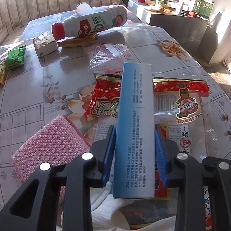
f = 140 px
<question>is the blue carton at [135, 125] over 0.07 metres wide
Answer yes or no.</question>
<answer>no</answer>
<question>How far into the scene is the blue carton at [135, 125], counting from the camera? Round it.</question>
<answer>I'd say 5 inches.</answer>
